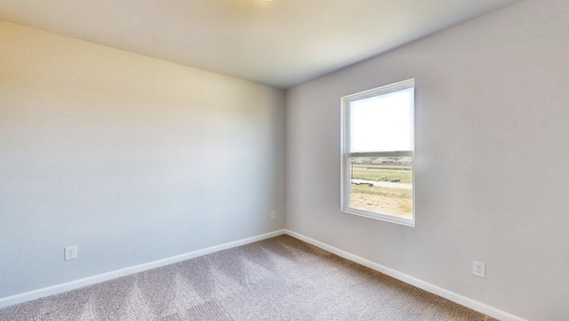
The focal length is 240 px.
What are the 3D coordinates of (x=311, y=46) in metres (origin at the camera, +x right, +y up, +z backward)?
(0.26, 1.14, -2.43)

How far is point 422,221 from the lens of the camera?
234cm

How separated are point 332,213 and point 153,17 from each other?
2803 mm

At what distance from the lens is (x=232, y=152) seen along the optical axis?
333cm

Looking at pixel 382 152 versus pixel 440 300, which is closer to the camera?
pixel 440 300

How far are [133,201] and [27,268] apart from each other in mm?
937

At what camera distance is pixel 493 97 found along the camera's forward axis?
191cm

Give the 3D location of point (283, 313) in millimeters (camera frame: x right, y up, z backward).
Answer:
(-13, -1218, -1946)

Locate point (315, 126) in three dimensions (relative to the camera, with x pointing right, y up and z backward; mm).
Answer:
(421, 487, -3438)

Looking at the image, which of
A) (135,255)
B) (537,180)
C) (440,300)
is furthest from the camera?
(135,255)

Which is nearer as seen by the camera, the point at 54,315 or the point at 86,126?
the point at 54,315

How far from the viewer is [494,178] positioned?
6.30 ft

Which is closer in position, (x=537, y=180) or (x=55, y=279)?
(x=537, y=180)

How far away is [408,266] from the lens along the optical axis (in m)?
2.44

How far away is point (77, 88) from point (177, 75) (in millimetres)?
964

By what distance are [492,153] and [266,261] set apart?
7.91 ft

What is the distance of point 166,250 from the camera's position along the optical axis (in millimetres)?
2770

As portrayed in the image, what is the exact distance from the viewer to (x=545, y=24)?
1704 mm

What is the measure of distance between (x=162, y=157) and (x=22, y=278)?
4.99ft

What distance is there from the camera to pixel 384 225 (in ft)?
8.66

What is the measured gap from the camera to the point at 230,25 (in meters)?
2.05

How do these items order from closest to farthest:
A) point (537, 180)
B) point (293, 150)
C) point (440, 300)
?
1. point (537, 180)
2. point (440, 300)
3. point (293, 150)

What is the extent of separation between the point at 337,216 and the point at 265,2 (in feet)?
8.07
